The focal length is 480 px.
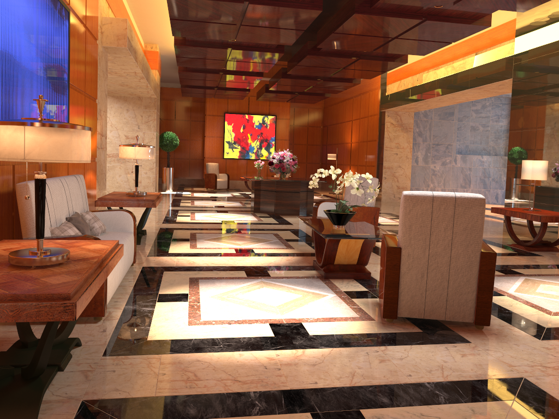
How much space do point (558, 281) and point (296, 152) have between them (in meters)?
16.4

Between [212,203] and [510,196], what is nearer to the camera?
[510,196]

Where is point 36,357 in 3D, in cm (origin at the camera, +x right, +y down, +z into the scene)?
(-109, 75, 216)

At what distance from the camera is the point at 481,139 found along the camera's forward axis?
15.5 m

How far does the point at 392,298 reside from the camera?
3.43 m

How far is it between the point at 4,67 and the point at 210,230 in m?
4.71

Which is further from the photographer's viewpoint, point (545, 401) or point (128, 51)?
point (128, 51)

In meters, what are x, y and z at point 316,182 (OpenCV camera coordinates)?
(0.36, -0.07, 4.67)

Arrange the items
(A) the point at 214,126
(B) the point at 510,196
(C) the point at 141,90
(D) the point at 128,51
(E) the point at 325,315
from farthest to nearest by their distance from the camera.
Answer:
(A) the point at 214,126
(C) the point at 141,90
(B) the point at 510,196
(D) the point at 128,51
(E) the point at 325,315

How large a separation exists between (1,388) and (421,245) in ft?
8.40

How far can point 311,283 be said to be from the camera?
14.9 ft

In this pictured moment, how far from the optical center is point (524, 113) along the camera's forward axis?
27.0 feet

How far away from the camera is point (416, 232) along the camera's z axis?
10.9 ft

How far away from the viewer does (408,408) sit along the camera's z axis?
227cm

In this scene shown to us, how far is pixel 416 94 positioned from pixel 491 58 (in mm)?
2964

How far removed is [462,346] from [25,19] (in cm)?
384

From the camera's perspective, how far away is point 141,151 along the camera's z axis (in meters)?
6.19

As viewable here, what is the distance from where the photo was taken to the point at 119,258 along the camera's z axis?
2926 mm

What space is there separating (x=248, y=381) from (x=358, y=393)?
1.83 feet

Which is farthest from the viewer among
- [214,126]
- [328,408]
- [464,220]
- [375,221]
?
[214,126]

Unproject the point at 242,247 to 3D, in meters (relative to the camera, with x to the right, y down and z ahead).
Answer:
(-0.47, 0.75, 6.23)

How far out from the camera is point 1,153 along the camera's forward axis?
2094 mm
